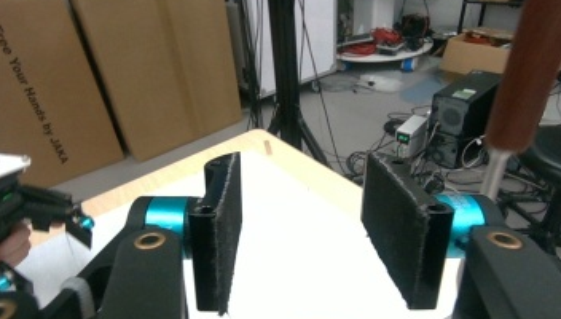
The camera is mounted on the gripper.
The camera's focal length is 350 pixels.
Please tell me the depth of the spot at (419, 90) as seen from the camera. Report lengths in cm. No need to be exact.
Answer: That's 257cm.
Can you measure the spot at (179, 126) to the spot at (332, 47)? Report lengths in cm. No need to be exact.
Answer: Best guess: 136cm.
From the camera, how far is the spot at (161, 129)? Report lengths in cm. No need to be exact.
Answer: I'd say 202cm.
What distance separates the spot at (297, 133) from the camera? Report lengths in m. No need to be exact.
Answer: The camera is 1.66m from the spot at (297, 133).
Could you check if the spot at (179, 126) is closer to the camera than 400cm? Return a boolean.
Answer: true
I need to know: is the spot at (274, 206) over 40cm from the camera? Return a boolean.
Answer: true
